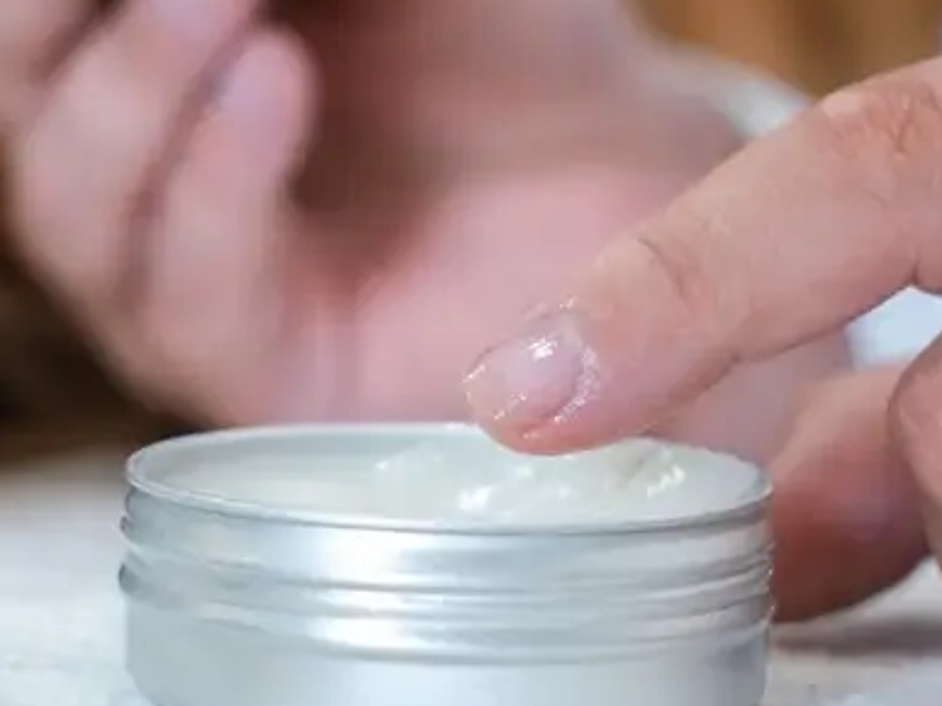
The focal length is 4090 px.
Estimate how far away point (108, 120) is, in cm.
57.5
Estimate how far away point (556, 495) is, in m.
0.429
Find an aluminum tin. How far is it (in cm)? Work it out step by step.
Pixel: (441, 614)
Endpoints: (120, 585), (767, 639)
Size in pixels = sqrt((767 - 120)^2 + (639 - 585)^2) = 649 px
Physical size: about 6.5 cm
Distance from the camera = focal length * physical size / size in pixels = 4090 * 6.5 / 649 = 41.0 cm
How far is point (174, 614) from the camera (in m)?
0.423
